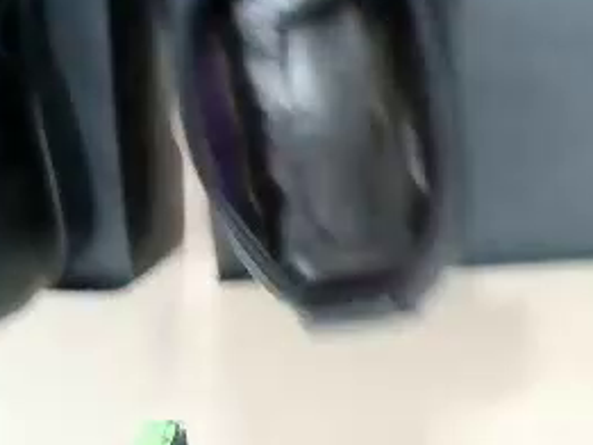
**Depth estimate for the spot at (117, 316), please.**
Approximately 37.8 centimetres.

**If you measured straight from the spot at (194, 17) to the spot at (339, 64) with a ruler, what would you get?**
They're about 4.2 centimetres apart.

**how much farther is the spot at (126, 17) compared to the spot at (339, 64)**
About 8.7 centimetres.

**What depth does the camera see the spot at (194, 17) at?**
19.5 centimetres from the camera.

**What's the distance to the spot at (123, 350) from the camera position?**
It's 37.7 centimetres away.

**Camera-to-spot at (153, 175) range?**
Roughly 34.3 centimetres.

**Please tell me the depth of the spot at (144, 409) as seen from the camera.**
37.6 centimetres or so.

